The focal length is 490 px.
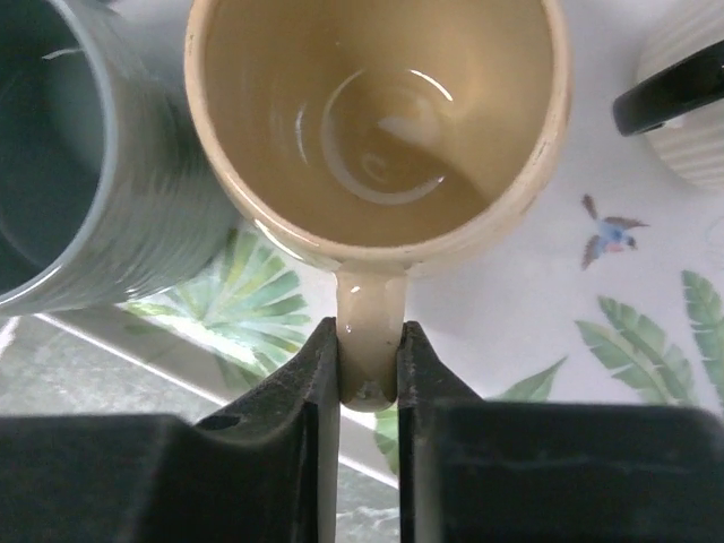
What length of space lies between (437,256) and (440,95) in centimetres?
8.1

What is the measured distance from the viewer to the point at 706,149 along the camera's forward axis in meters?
0.17

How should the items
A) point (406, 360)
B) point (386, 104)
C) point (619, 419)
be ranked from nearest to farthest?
point (619, 419) → point (406, 360) → point (386, 104)

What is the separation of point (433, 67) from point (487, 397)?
13.6 centimetres

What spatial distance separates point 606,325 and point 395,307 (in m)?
0.13

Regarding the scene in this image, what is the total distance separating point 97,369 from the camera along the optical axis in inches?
8.36

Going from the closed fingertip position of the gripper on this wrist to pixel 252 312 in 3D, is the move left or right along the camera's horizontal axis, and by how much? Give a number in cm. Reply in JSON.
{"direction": "left", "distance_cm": 4.9}

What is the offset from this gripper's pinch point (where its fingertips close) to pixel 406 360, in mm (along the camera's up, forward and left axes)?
(-1, -42, -5)

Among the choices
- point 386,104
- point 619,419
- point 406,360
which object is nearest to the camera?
point 619,419

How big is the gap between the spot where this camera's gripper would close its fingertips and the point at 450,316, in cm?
6.4

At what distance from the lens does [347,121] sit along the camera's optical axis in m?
0.17

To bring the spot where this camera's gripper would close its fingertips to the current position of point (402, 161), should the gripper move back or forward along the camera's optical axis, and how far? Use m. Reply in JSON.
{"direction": "forward", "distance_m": 0.027}

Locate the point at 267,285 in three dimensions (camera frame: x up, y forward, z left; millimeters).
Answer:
(-6, 203, 38)

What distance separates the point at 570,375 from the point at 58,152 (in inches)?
8.79

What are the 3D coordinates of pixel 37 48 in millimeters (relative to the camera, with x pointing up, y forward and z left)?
(73, 166, 106)

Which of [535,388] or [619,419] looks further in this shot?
[535,388]

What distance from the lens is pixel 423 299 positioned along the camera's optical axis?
20.3 cm

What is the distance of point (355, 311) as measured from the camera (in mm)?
123

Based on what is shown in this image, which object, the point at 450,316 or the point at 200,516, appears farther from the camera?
the point at 450,316

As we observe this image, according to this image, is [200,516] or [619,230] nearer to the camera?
[200,516]

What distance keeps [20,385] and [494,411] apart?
0.24 meters

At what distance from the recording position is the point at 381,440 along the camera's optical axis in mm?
207

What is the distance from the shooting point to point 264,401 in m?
0.09

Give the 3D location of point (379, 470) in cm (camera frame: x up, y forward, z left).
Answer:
(-8.1, 20.0, -0.7)

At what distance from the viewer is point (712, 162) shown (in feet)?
0.56

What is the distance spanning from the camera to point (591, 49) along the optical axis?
19.7cm

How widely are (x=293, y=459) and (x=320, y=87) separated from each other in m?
0.13
